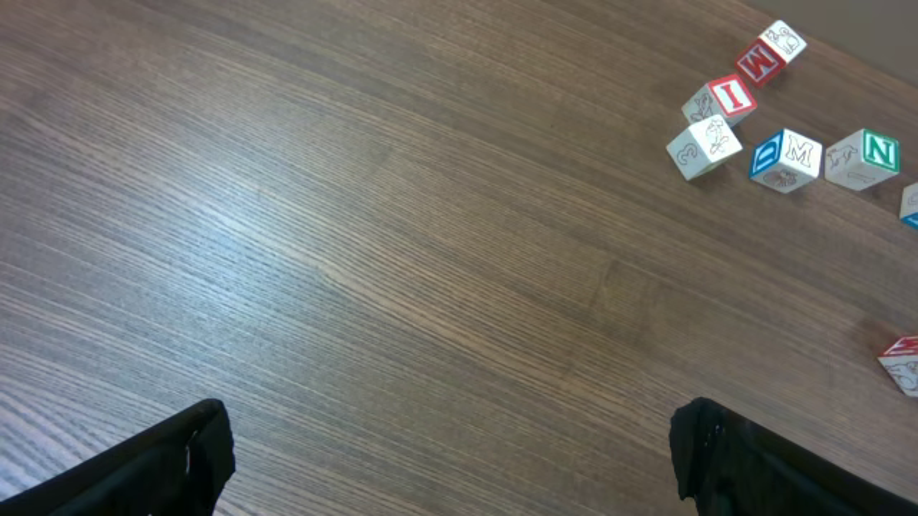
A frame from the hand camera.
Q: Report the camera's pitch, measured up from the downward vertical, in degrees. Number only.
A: 19
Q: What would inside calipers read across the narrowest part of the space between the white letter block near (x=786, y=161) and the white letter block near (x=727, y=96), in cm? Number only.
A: 2.2
